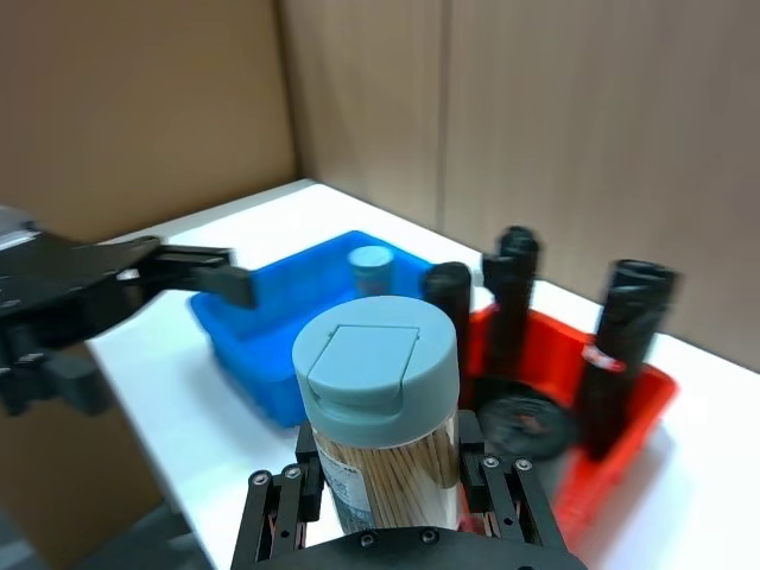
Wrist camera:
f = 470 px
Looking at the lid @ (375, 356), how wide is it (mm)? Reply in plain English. The true width of the lid @ (375, 356) is 41 mm.
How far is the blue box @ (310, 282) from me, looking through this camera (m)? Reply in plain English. Measured from the camera, the blue box @ (310, 282) is 0.582 m away.
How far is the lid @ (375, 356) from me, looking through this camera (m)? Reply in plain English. The lid @ (375, 356) has a depth from the camera of 0.119 m.
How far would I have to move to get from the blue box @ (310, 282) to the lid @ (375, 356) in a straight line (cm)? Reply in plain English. The distance separating the blue box @ (310, 282) and the lid @ (375, 356) is roughly 47.1 cm.
